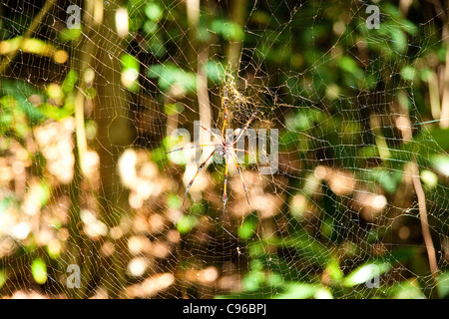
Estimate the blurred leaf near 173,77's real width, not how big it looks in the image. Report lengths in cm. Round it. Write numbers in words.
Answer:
Six centimetres.
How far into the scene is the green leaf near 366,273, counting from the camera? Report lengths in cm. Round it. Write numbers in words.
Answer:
Eighty-six centimetres.
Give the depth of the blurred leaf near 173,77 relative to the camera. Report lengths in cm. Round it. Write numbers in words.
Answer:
Eighty-seven centimetres.
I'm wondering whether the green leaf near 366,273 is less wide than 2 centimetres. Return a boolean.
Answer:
False
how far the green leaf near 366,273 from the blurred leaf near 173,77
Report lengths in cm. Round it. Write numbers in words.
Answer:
Sixty centimetres.
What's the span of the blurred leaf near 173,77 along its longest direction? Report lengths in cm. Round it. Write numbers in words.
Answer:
Eleven centimetres.
